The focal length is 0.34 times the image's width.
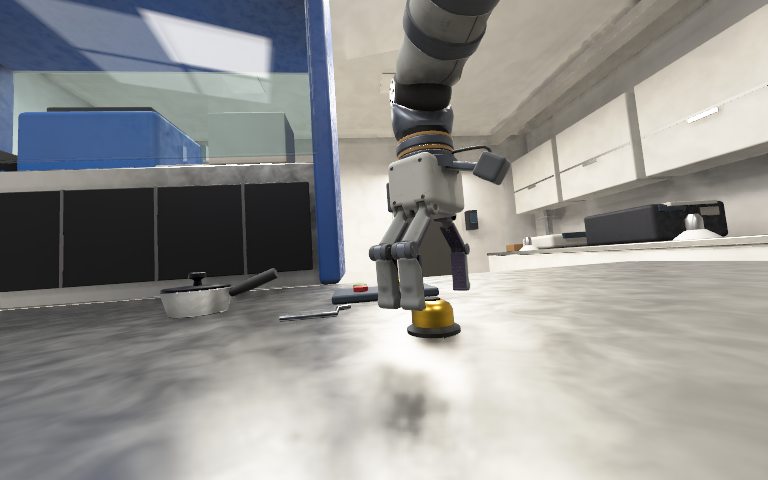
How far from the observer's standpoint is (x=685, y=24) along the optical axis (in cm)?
325.2

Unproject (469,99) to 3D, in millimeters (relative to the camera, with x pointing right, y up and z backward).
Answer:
(1414, 2324, -4658)

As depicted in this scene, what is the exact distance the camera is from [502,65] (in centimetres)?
386.5

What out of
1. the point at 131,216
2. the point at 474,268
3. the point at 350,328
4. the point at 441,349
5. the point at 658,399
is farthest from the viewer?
the point at 474,268

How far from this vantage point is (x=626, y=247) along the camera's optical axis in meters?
2.49

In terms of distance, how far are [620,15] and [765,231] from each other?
105.63 inches

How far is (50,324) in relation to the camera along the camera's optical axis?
1.770ft

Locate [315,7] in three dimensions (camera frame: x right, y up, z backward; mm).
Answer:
(-275, 933, -1131)

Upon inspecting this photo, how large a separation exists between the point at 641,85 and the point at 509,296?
170.43 inches

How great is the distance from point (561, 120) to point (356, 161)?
3.92 meters

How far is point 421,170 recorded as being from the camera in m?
0.27

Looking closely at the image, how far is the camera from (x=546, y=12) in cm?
304.8

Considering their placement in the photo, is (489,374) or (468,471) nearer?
(468,471)

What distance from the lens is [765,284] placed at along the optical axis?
1.417 feet

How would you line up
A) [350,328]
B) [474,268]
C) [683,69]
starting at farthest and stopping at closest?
[474,268]
[683,69]
[350,328]

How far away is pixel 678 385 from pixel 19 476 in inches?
12.27

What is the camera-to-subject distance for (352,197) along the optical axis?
569.7 cm

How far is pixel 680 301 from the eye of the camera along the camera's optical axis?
1.166 ft

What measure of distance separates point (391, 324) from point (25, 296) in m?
1.38

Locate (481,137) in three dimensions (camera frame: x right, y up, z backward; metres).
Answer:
(2.116, 2.225, -6.112)

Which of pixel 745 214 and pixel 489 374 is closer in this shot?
pixel 489 374

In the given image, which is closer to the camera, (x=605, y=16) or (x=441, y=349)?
(x=441, y=349)

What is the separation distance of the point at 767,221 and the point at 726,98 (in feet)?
4.14
